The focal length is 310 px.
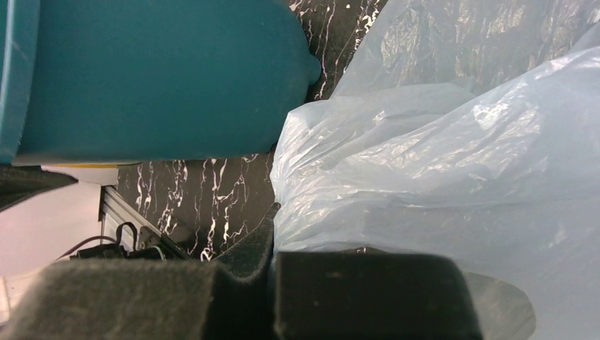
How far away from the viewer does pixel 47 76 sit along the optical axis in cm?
15.9

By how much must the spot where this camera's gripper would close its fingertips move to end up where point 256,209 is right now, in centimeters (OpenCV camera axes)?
(-5.5, 3.4, 28.7)

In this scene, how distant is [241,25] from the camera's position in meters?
0.248

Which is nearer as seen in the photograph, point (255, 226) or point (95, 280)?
point (95, 280)

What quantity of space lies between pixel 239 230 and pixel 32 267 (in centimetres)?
59.3

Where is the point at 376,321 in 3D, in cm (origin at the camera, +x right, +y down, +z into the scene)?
(0.7, 1.4, 2.9)

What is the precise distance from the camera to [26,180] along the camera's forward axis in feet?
0.613

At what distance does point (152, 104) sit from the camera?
21.6cm

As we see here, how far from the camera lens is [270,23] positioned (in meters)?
0.279

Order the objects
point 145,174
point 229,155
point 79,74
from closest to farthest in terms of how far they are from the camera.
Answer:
point 79,74, point 229,155, point 145,174

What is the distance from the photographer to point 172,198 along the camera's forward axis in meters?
0.576

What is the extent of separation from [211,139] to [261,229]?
202 millimetres

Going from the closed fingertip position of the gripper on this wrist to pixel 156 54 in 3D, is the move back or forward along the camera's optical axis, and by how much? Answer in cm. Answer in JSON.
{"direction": "forward", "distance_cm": 4.9}

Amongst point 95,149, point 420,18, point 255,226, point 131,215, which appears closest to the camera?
point 95,149

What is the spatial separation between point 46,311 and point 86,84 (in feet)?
0.619

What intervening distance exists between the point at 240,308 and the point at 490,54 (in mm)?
258

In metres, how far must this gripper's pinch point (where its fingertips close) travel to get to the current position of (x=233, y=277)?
0.107

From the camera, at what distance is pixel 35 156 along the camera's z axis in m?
0.190

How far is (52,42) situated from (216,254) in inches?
15.66

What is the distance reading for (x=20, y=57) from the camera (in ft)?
0.474

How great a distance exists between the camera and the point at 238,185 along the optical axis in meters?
0.460

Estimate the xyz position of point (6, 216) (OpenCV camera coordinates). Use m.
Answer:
(-0.620, 0.091, 0.640)

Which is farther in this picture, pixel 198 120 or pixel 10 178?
pixel 198 120

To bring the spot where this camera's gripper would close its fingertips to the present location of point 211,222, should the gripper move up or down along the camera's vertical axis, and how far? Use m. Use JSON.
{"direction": "down", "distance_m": 0.063}

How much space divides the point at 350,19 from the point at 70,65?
27.6 centimetres

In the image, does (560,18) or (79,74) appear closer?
(79,74)

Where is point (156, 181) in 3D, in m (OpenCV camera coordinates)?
(-0.289, 0.017, 0.613)
